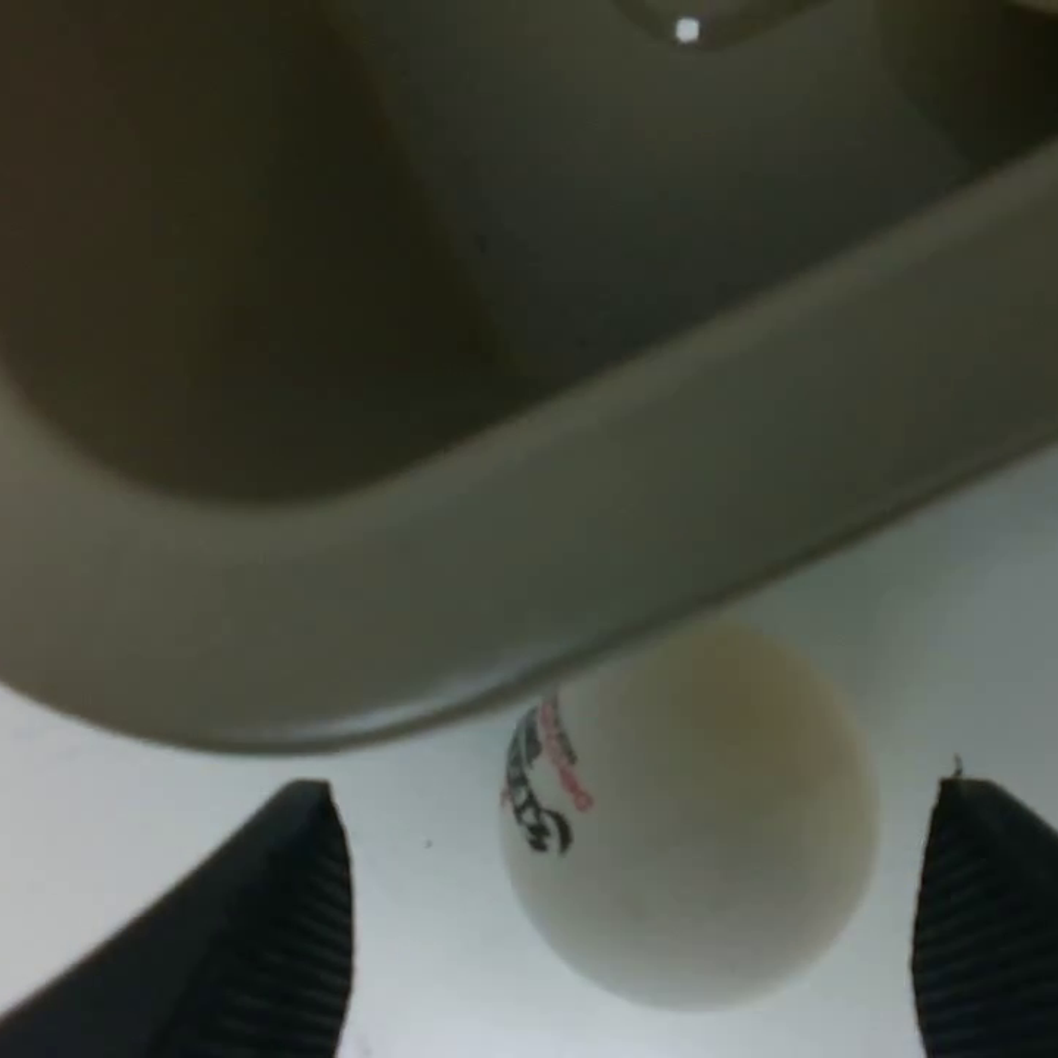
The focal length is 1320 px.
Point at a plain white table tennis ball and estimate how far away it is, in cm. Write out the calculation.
Position in the image: (686, 791)
Edges: (525, 908), (860, 740)
Apparent size = sqrt((860 - 525)^2 + (908 - 740)^2) = 375 px
True size ≈ 3.7 cm
Distance from the camera = focal length * true size / apparent size = 1320 * 3.7 / 375 = 13.0 cm
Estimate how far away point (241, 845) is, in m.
0.101
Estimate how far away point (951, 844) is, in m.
0.106
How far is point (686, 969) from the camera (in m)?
0.127
